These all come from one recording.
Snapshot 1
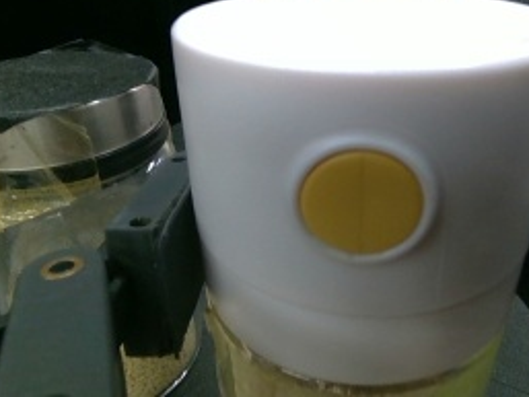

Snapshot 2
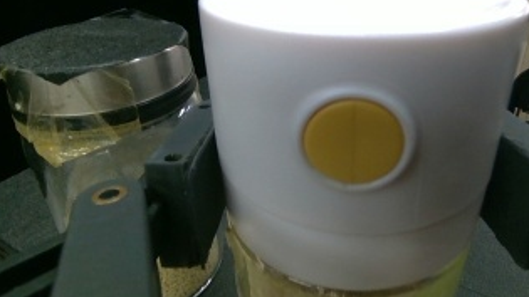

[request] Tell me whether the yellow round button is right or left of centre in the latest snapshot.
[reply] Right.
